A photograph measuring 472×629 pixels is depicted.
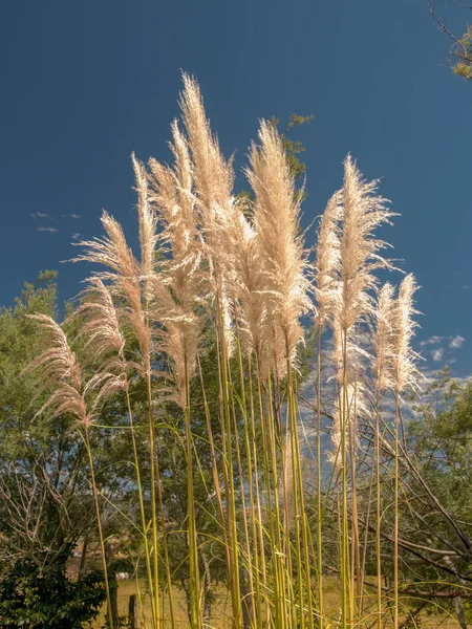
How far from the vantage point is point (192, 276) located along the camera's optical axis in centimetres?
234

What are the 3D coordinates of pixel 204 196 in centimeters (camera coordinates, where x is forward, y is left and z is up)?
(239, 15, 55)

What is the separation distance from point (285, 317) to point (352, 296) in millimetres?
403

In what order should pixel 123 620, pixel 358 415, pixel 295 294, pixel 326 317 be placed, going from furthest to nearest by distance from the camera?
pixel 123 620, pixel 358 415, pixel 326 317, pixel 295 294

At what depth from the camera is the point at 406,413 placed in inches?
171

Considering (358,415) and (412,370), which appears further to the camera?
(358,415)

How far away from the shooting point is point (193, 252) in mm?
2311

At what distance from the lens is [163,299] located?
2387mm

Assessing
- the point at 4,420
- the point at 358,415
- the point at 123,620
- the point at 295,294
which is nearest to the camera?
the point at 295,294

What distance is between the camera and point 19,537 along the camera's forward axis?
10.2 m

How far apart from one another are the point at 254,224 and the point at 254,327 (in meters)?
0.46

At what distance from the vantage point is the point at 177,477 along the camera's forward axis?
1103 centimetres

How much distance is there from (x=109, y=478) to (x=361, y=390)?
1007 centimetres

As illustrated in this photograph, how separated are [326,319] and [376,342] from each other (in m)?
0.49

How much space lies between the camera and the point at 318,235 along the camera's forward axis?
251cm

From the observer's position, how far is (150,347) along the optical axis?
2697 mm

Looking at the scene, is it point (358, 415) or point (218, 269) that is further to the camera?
point (358, 415)

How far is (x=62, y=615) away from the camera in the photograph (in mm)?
8281

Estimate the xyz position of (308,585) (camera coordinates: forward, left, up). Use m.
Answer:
(2.04, -0.29, -1.07)

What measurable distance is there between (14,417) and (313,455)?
33.2ft

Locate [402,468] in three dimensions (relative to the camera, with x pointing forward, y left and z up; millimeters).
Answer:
(4410, -1428, -1320)

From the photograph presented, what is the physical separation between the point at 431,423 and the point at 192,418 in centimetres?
559

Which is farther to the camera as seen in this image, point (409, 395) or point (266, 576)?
point (409, 395)
